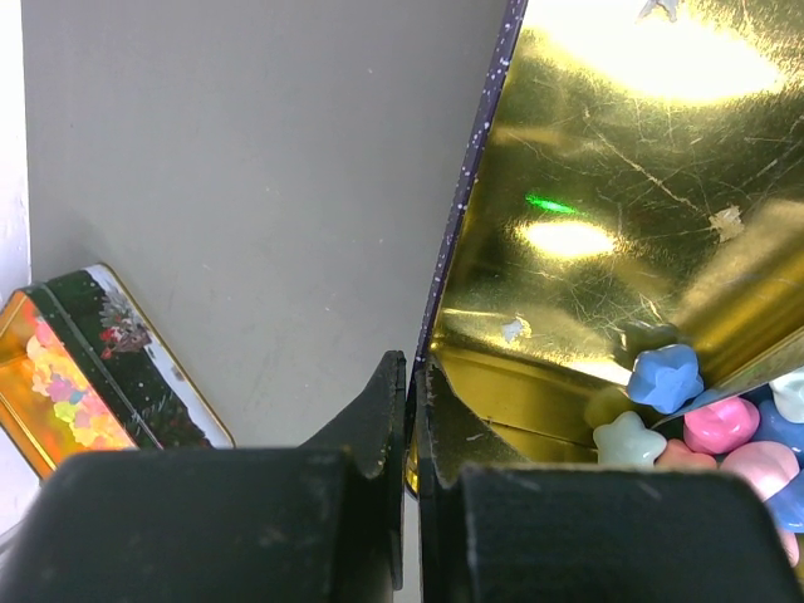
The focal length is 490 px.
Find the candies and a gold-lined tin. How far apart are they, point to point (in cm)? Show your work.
Candies: pixel (665, 377), depth ≈ 19.1 cm
Gold-lined tin: pixel (603, 189), depth ≈ 18.6 cm
Offset across the image ≈ 7.7 cm
Depth offset = 19.1 − 18.6 = 0.5 cm
Straight-line distance = √(offset across the image² + depth offset²) = √(7.7² + 0.5²) = 7.7 cm
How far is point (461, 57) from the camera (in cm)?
19.4
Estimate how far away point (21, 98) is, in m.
0.32
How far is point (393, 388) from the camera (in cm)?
11.2
